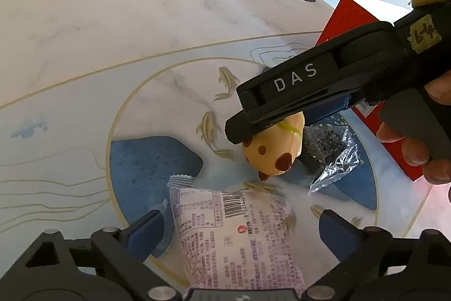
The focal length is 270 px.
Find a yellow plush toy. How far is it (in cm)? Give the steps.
Pixel: (273, 150)
Endpoints: (251, 164), (302, 135)
Span in the image = sqrt((302 - 251)^2 + (164 - 135)^2) = 59 px
Actual span: about 4.3 cm
Distance from the camera = focal length * actual span / span in the image = 270 * 4.3 / 59 = 19.7 cm
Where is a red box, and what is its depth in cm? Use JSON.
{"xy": [348, 16], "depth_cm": 26.0}
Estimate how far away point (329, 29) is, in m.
0.286
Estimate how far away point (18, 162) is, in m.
0.149
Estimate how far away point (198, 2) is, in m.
0.349
